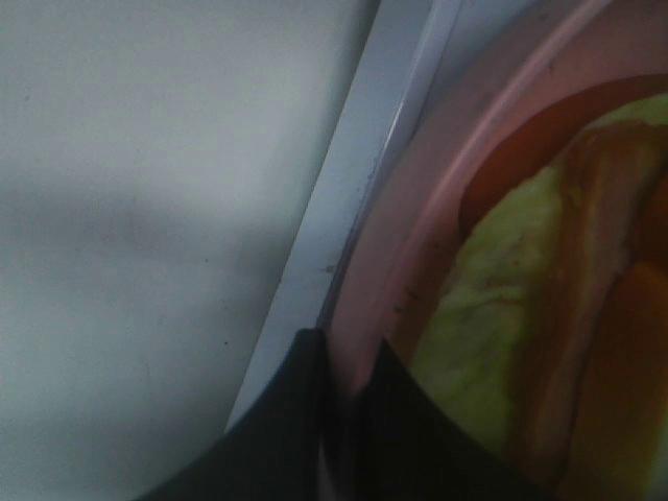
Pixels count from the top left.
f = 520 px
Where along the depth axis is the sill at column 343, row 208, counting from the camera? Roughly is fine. It's 6 inches away.
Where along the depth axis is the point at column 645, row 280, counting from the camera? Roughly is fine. It's 5 inches away.
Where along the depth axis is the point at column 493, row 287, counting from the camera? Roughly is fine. It's 5 inches away.
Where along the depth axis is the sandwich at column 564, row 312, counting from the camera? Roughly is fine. It's 5 inches away.
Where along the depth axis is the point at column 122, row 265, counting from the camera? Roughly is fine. It's 6 inches away.
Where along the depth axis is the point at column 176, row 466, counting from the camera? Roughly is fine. It's 7 inches away.
